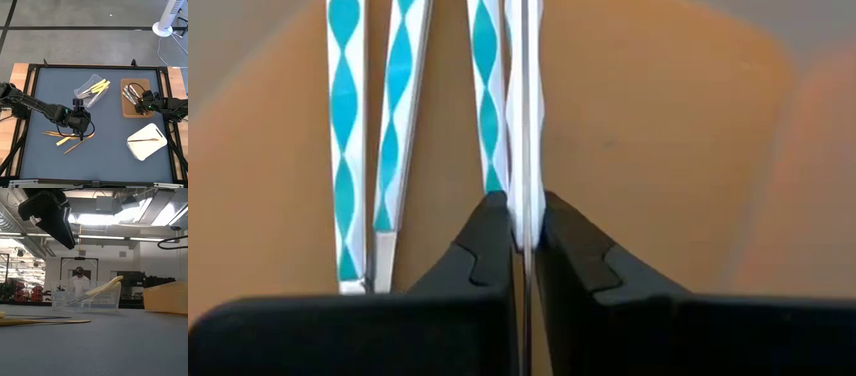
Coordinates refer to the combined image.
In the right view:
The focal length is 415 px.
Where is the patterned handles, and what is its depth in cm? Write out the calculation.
Pixel: (345, 108)
Opposite edges: (329, 119), (365, 119)
Size in pixels = 365 - 329 = 36 px
Actual size ~ 1.2 cm
Depth = focal length * actual size / size in pixels = 415 * 1.2 / 36 = 13.8 cm
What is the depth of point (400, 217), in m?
0.123
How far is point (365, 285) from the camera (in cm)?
11.7
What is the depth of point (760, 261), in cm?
11.8
